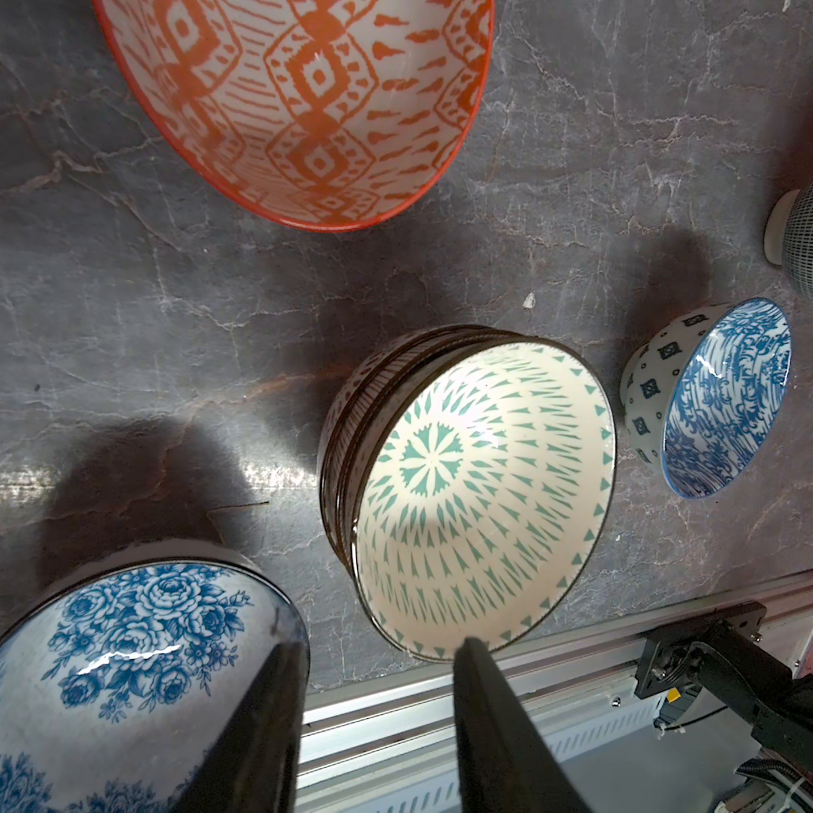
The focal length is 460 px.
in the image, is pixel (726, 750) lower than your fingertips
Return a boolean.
true
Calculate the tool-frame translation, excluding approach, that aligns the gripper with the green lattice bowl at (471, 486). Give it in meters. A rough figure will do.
right 0.04 meters, down 0.04 meters
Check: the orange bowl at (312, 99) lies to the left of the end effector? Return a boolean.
true
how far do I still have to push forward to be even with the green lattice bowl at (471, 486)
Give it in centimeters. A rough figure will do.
roughly 12 centimeters
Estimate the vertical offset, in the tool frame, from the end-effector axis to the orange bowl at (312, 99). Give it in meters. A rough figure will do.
up 0.11 meters
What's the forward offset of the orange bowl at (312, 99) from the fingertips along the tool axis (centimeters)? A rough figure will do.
roughly 14 centimeters
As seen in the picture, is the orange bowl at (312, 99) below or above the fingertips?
above
